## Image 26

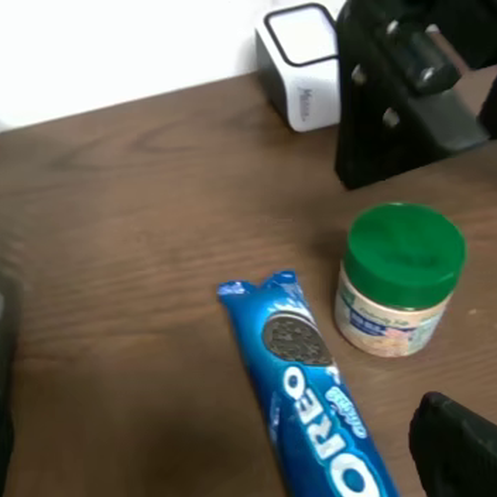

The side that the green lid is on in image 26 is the right.
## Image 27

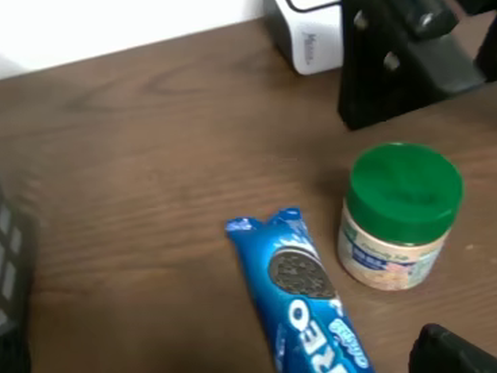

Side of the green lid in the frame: right.
